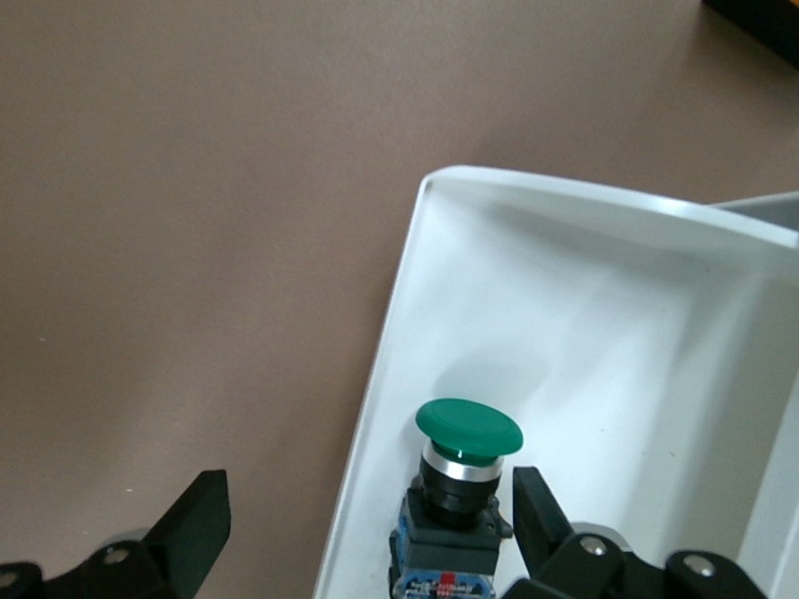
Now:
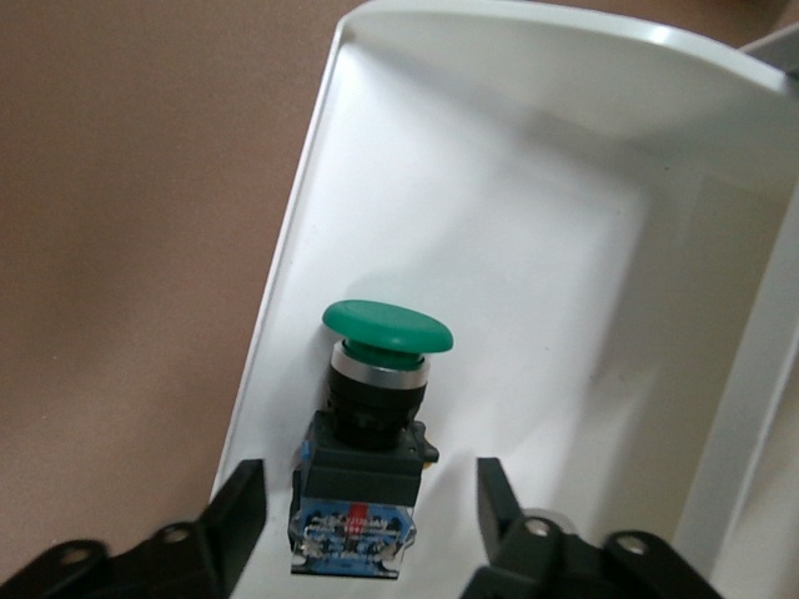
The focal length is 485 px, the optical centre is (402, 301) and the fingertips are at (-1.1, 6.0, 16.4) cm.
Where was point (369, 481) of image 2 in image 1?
[457, 554]
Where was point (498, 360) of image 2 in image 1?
[559, 441]
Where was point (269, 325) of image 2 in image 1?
[369, 421]
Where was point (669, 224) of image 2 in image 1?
[711, 320]
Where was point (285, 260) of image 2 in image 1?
[381, 367]
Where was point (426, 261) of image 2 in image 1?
[495, 362]
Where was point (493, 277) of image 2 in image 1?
[553, 373]
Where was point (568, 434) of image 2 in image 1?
[624, 504]
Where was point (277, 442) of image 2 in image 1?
[375, 513]
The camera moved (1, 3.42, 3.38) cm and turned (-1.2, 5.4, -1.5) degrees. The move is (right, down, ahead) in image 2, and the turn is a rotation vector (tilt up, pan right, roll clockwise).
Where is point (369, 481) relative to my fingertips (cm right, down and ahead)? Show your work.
Match in image 1: (457, 554)
Lens distortion: small
With the camera's turn undone = (457, 554) rotated by (1.2, -5.4, 1.5) degrees = (404, 541)
Disparity in y = 541 - 481 = 60 px
Pixels from centre = 541 - 301 = 240 px
Depth = (focal length · move down - pixels from centre · move ahead) / disparity = (485 · 3.42 - 240 · 3.38) / 60 = (1658.7 - 811.2) / 60 = 847.5 / 60 = 14.1 cm
Right of the camera = (x - centre x) · depth / focal length = (369 - 402) · 14.1 / 485 = -1.0 cm
Down from the camera = (y - centre y) · depth / focal length = (481 - 301) · 14.1 / 485 = 5.2 cm
From the fingertips = (right, down, depth) - fingertips = (-1.0, 5.2, 14.1) - (-1.1, 6.0, 16.4) = (0.1, -0.8, -2.3) cm
Would closing now pinch that exact spot? yes
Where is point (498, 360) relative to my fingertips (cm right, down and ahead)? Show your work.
Match in image 1: (559, 441)
Lens distortion: small
With the camera's turn undone = (559, 441) rotated by (1.2, -5.4, 1.5) degrees = (506, 430)
Disparity in y = 430 - 360 = 70 px
Pixels from centre = 430 - 301 = 129 px
Depth = (focal length · move down - pixels from centre · move ahead) / disparity = (485 · 3.42 - 129 · 3.38) / 70 = (1658.7 - 436.02) / 70 = 1222.68 / 70 = 17.5 cm
Right of the camera = (x - centre x) · depth / focal length = (498 - 402) · 17.5 / 485 = 3.5 cm
Down from the camera = (y - centre y) · depth / focal length = (360 - 301) · 17.5 / 485 = 2.1 cm
From the fingertips = (right, down, depth) - fingertips = (3.5, 2.1, 17.5) - (-1.1, 6.0, 16.4) = (4.6, -3.9, 1.1) cm
Would closing now pinch that exact spot? no
